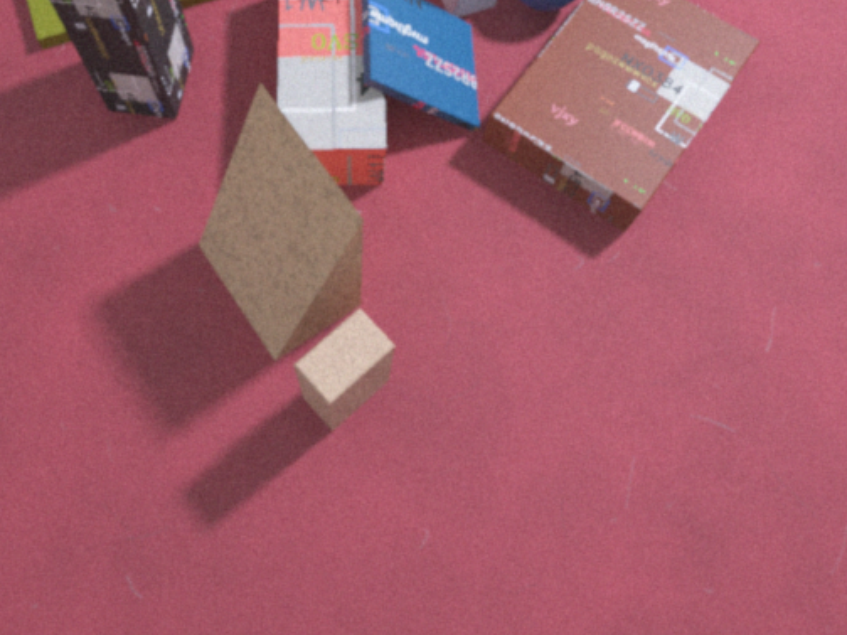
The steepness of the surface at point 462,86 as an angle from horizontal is 38°.
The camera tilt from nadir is 18°.
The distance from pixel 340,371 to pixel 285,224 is 2.7 inches.
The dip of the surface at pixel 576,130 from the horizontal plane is 0°.
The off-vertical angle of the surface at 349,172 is 0°.
